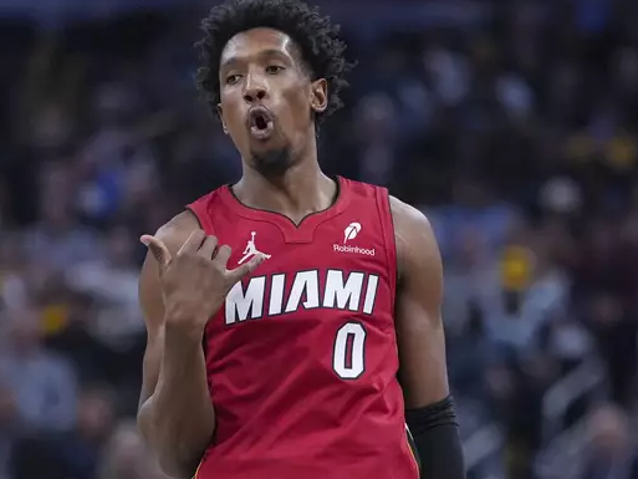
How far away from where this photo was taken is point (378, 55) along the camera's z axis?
85.9 ft

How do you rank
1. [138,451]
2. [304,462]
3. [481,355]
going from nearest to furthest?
[304,462] → [138,451] → [481,355]

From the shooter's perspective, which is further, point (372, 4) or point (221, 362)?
point (372, 4)

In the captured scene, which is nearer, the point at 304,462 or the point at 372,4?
the point at 304,462

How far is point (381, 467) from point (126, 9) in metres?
21.2

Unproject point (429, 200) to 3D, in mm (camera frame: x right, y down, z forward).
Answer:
(806, -281, 21567)

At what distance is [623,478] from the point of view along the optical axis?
17479 mm

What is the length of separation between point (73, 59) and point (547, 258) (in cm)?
687

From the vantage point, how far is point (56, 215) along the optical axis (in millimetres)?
20725

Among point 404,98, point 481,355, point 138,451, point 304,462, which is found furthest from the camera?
point 404,98

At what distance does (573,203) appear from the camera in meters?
22.0

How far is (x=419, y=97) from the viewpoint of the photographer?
972 inches

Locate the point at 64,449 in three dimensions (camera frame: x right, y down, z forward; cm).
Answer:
(-142, 117, 1643)

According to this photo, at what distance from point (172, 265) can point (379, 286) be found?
793 mm

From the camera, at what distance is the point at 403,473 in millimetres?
6907

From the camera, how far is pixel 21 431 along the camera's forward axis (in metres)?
16.6

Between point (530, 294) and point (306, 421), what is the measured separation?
42.5ft

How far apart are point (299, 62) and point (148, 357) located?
2.80 ft

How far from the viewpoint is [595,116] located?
82.0ft

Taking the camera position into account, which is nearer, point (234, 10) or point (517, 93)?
point (234, 10)

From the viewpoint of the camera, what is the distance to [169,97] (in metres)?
25.2

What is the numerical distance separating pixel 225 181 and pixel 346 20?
265 inches

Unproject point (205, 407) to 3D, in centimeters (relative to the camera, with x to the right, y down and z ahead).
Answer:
(-26, 38, 671)
